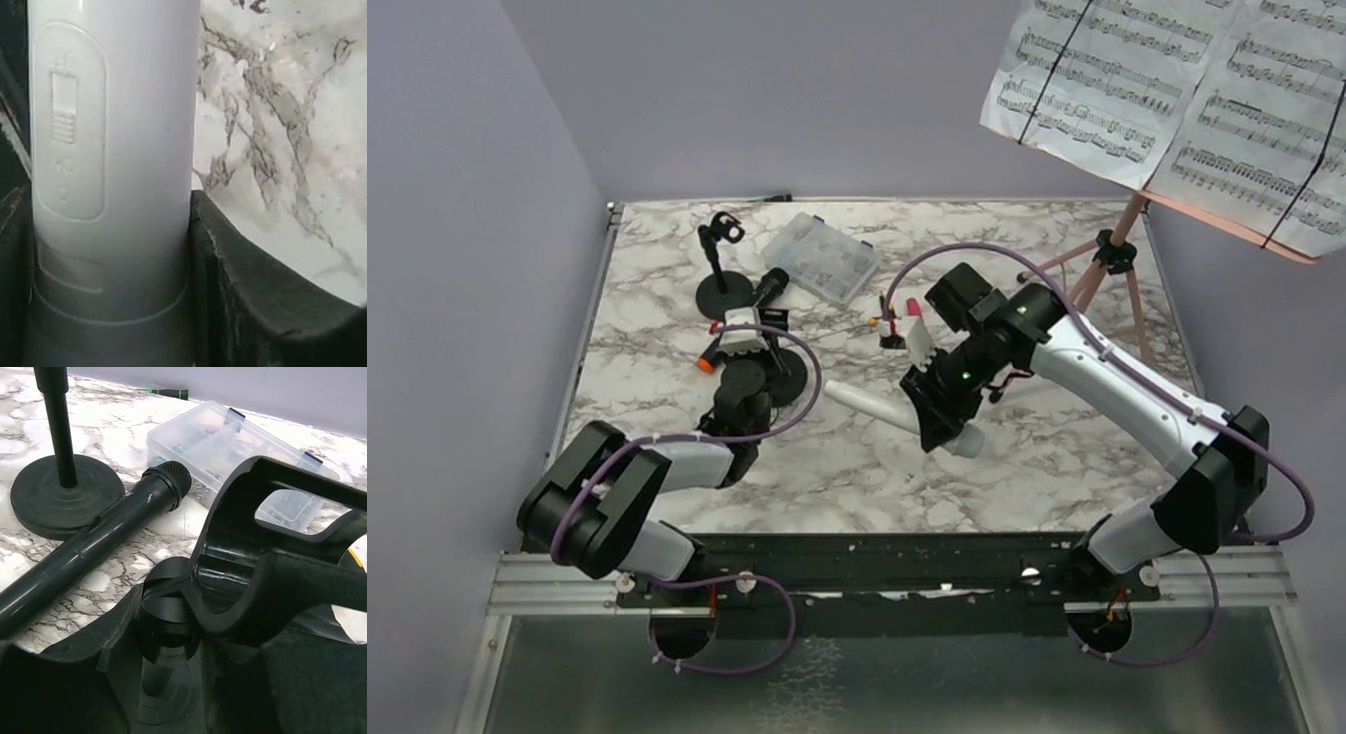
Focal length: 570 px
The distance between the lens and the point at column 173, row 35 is 12 cm.
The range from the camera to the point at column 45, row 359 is 12 cm.
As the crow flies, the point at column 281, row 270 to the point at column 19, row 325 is 5 cm.
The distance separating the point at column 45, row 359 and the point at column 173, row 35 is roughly 7 cm.
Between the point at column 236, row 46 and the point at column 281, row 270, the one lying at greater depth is the point at column 236, row 46.
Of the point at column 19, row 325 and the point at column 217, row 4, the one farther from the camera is the point at column 217, row 4.
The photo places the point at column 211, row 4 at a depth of 29 cm.
